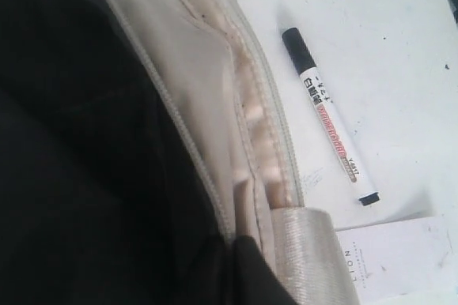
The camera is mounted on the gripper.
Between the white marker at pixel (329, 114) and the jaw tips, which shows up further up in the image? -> In the image, the white marker at pixel (329, 114) appears further up.
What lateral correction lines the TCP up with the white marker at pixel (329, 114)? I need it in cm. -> Estimate: 7.1 cm right.
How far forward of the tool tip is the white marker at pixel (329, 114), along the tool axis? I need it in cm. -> The white marker at pixel (329, 114) is 16.1 cm ahead.
